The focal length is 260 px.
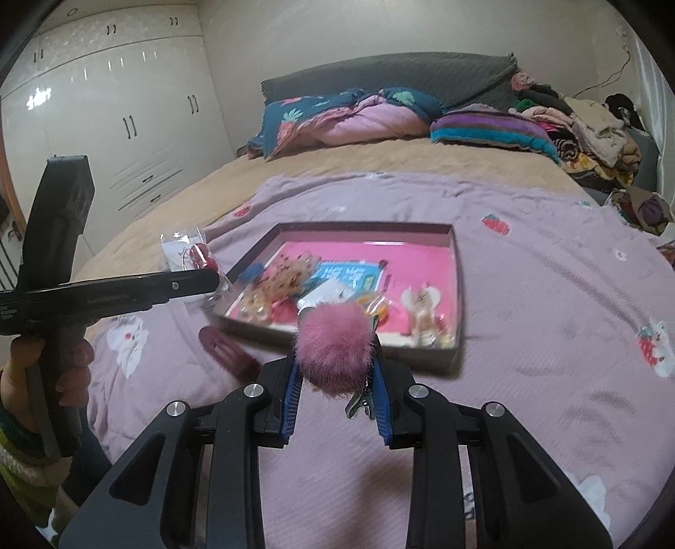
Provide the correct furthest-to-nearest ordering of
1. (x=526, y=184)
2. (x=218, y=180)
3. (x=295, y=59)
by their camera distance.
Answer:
1. (x=295, y=59)
2. (x=218, y=180)
3. (x=526, y=184)

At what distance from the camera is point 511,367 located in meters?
0.20

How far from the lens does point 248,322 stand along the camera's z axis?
0.877ft

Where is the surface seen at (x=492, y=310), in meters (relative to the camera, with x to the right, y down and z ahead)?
(0.180, 0.038, 0.256)

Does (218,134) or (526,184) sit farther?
(218,134)

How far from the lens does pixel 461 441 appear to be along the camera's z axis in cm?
6.0

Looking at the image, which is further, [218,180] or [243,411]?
[218,180]

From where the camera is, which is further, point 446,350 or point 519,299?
point 519,299

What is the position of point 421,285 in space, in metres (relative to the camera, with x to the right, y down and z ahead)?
(0.109, 0.010, 0.316)

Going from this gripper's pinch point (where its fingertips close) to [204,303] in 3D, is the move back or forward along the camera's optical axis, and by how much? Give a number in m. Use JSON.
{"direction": "forward", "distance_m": 0.059}

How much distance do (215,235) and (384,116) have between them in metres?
1.04

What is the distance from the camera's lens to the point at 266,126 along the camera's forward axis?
1.26 m

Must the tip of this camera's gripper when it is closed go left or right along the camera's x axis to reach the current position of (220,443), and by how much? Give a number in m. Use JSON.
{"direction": "left", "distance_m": 0.031}

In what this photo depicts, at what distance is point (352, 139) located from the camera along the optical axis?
3.877 feet

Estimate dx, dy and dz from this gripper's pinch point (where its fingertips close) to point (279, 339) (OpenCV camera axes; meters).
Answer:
(-0.060, 0.029, 0.135)

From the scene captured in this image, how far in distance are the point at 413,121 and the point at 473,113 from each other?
31.2 centimetres

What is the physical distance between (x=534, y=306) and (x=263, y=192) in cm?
69.3

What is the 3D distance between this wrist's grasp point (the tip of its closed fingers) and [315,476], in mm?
129

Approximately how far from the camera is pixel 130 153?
1.50 m

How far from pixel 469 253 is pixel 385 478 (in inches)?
12.25

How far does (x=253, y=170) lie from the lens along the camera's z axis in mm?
1169

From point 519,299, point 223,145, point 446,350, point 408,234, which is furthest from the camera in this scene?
point 223,145

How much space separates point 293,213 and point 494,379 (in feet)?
1.59

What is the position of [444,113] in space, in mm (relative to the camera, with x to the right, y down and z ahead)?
(561, -842, 1051)

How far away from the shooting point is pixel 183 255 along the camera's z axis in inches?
7.94

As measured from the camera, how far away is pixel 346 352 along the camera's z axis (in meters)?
0.10

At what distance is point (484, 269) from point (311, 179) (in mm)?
521
